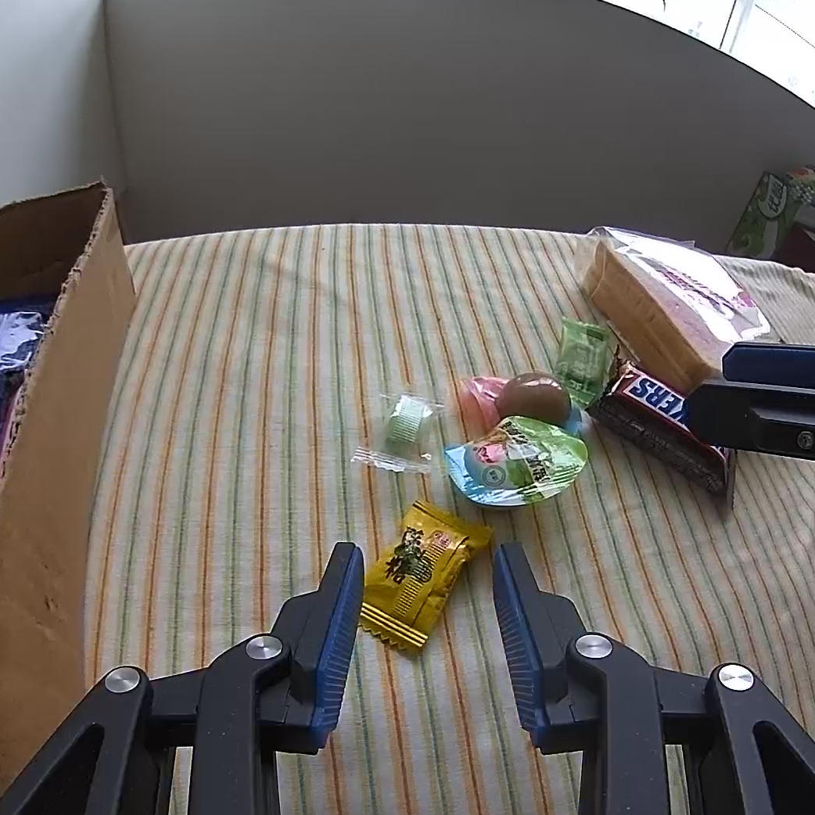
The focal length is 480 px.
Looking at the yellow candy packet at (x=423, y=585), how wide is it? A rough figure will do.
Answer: 24 millimeters
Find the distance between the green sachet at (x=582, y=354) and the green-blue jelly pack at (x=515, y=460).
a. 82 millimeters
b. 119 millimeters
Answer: a.
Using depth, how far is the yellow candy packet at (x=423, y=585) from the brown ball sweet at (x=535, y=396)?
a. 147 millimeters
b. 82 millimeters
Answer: b.
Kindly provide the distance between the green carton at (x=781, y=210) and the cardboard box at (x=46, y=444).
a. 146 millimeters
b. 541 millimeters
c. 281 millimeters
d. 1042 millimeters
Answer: d.
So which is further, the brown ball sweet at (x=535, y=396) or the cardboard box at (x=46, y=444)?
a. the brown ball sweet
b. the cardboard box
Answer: a.
